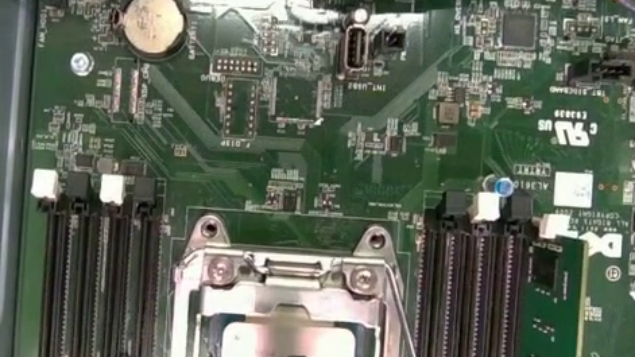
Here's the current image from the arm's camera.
Question: I'm curious how wide the sticker at pixel (573,187) is.
Answer: approx. 1.3 cm

Question: What is the distance between the camera and the sticker at pixel (573,187)?
Answer: approx. 18.0 cm

